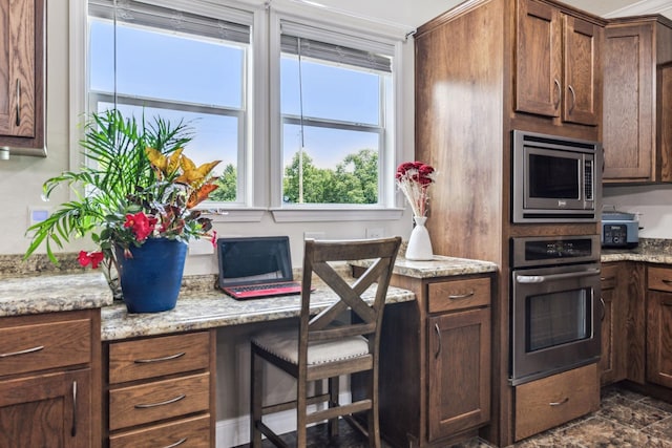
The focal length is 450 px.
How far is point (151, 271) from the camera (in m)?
1.666
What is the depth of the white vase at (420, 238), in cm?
247.1
